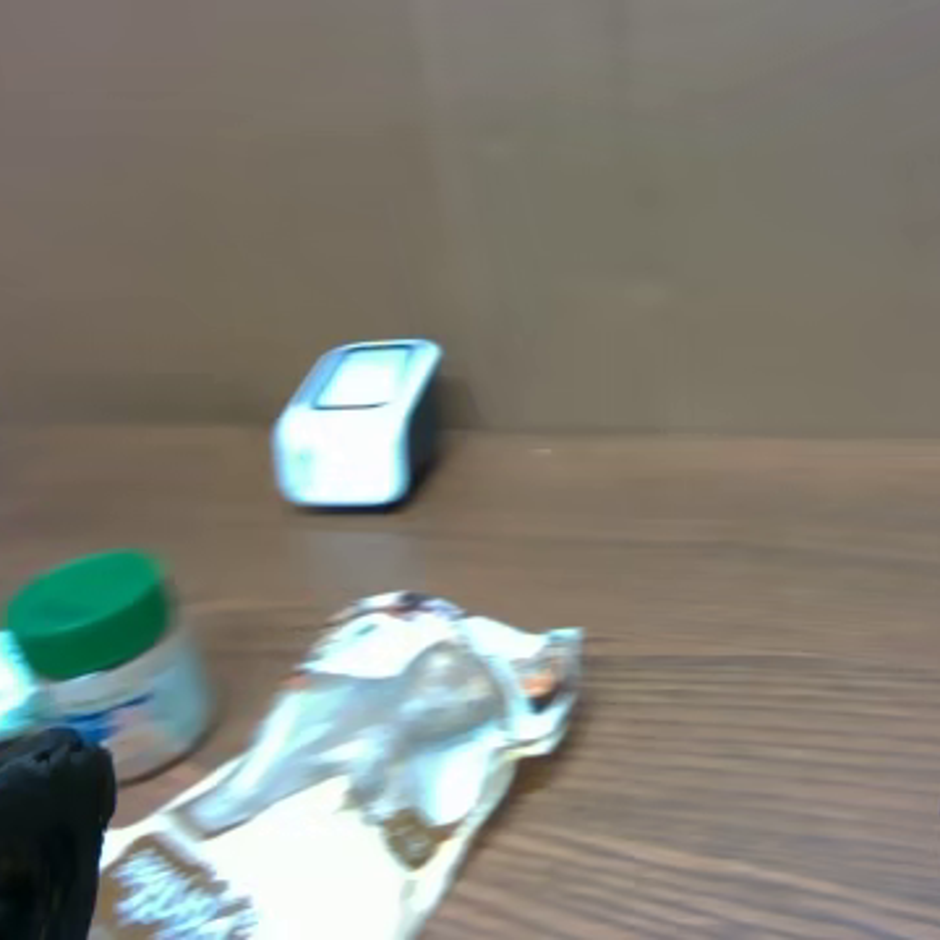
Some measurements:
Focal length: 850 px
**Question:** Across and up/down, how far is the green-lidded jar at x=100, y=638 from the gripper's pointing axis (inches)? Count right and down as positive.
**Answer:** [-7.1, 5.3]

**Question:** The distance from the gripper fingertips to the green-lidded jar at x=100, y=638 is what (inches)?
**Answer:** 12.1

